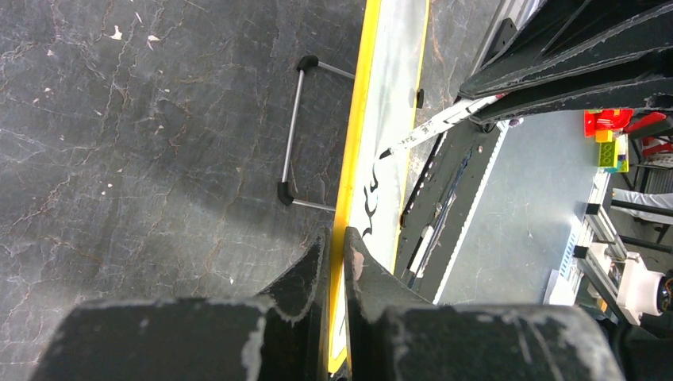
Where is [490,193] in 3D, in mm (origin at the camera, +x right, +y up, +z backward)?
(245, -3, -565)

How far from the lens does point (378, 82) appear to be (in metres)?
0.174

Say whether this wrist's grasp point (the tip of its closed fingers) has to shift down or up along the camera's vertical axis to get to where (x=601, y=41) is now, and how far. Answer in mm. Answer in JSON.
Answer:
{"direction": "up", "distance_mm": 80}

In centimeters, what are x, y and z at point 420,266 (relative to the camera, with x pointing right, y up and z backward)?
(10.8, -10.3, -47.3)

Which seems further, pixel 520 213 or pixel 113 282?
pixel 520 213

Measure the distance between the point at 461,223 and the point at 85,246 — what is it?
0.461 m

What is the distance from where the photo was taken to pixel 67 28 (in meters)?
0.249

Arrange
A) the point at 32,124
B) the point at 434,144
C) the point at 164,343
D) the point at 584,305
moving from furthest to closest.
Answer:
the point at 584,305
the point at 434,144
the point at 32,124
the point at 164,343

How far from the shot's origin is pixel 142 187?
28.0 cm

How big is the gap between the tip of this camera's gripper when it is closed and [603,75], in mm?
137

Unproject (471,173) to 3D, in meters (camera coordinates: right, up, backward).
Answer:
(0.201, 0.028, -0.533)

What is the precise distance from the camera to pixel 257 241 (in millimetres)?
339

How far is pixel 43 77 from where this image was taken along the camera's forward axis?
24.2 centimetres

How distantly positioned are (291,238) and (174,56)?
20.0 cm

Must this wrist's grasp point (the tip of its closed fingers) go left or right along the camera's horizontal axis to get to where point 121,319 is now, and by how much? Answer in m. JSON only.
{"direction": "left", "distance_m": 0.020}

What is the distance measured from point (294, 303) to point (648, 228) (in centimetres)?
335.6

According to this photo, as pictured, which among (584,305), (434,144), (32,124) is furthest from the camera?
(584,305)

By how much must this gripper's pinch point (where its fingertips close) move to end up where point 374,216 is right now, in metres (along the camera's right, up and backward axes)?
(0.022, 0.003, -0.070)

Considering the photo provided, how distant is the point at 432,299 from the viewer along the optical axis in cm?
49.1

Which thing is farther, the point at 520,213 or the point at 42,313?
the point at 520,213

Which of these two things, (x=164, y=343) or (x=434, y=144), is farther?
(x=434, y=144)

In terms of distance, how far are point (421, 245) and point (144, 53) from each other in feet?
1.260

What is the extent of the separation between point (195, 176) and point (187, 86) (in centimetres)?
7.8

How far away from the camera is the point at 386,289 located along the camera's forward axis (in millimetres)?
83

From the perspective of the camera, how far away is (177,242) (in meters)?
0.297

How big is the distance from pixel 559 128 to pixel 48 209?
32.21 inches

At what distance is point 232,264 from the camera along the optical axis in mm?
326
